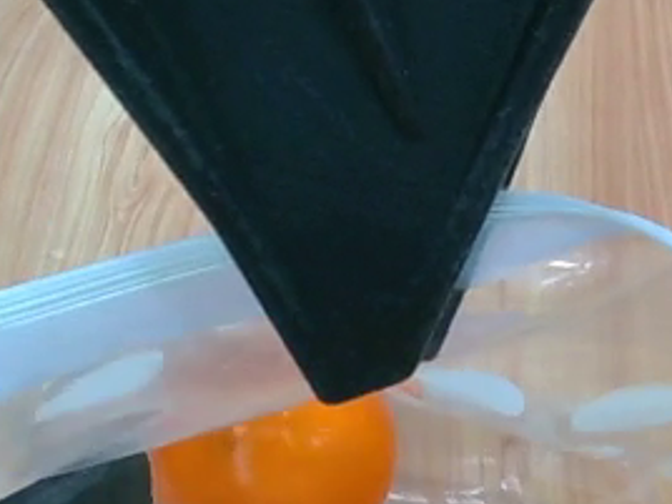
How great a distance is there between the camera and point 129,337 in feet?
0.41

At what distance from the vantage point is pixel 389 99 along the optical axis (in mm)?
100

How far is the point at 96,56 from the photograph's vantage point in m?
0.09

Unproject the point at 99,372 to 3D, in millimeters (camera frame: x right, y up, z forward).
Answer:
(-30, -16, 130)

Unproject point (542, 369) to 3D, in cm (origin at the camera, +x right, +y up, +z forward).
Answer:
(9.4, -5.4, 43.4)

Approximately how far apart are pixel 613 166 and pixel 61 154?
0.27 metres

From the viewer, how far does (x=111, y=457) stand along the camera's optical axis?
149mm

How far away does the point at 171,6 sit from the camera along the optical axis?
0.314ft

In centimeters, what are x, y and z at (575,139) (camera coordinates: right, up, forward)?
(12.6, 5.9, 50.8)

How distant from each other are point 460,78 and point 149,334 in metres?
0.05

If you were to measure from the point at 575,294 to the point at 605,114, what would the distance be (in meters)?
0.12

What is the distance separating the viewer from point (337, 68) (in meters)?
0.10

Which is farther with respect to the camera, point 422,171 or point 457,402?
point 457,402

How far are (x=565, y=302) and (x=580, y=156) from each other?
0.294ft

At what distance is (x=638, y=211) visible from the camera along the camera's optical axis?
19.44 inches

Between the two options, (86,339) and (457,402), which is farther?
(457,402)

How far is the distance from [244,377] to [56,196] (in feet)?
0.99

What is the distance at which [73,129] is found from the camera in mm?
442

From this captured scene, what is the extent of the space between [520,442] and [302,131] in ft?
1.10

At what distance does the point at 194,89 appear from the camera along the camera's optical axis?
0.328ft
